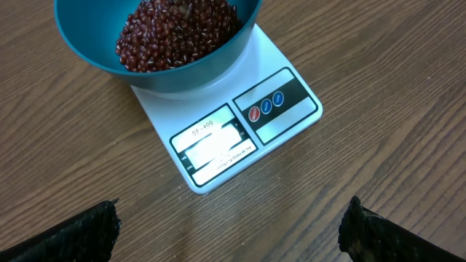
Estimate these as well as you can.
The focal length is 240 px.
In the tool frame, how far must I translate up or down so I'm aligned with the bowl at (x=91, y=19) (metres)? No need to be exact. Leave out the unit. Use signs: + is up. 0.07
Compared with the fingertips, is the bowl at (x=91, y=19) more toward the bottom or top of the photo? top
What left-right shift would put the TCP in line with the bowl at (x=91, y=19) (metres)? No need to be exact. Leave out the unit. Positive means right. -0.13
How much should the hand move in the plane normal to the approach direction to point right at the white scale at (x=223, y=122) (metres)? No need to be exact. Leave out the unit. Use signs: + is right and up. -0.01, -0.02
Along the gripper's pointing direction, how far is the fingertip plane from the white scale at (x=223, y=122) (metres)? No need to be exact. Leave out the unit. 0.14
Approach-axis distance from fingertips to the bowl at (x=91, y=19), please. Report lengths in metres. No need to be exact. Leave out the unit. 0.16
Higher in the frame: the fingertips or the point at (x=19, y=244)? the fingertips
